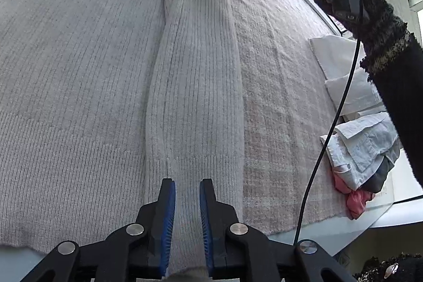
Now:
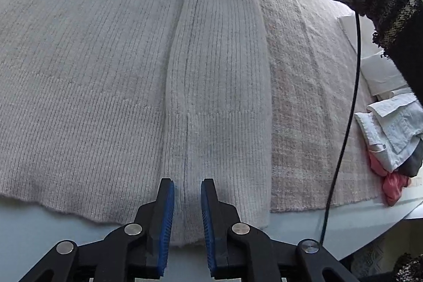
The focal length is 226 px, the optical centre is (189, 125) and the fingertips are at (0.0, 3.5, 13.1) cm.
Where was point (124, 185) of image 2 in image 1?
[109, 228]
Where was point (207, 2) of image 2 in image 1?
[185, 36]
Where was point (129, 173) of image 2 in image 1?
[113, 217]
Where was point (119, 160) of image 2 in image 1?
[102, 205]
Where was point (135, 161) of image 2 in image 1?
[118, 205]
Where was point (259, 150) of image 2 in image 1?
[233, 192]
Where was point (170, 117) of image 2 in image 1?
[151, 163]
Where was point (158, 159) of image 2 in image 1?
[139, 202]
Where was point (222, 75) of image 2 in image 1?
[199, 119]
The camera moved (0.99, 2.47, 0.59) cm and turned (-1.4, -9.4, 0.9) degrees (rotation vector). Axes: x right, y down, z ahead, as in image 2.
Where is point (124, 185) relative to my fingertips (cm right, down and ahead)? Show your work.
Match in image 1: (109, 228)
Lens distortion: too large to triangulate
Depth by eye ≈ 11.9 cm
Right of the camera ≈ -3.6 cm
Down from the camera ≈ 3.3 cm
Offset = (right, down, depth) - fingertips = (-3.6, 3.3, 11.9) - (0.0, 3.5, 13.1) = (-3.6, -0.2, -1.2) cm
Between the fingers? maybe
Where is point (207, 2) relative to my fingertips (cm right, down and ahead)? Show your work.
Match in image 1: (185, 36)
Lens distortion: too large to triangulate
Depth by eye ≈ 17.0 cm
Right of the camera ≈ 1.5 cm
Down from the camera ≈ -10.4 cm
Offset = (right, down, depth) - fingertips = (1.5, -10.4, 17.0) - (0.0, 3.5, 13.1) = (1.5, -13.9, 3.9) cm
Between the fingers? no
